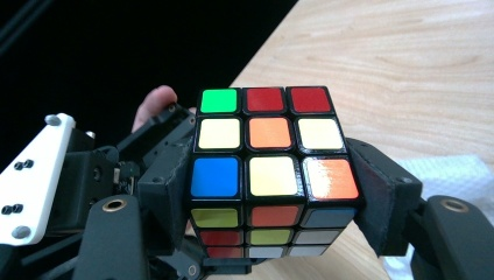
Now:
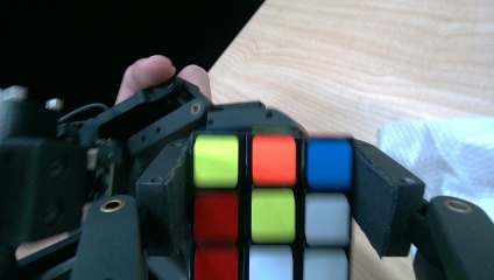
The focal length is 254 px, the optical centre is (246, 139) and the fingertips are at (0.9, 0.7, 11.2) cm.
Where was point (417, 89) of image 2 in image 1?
[382, 135]
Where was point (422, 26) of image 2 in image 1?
[379, 84]
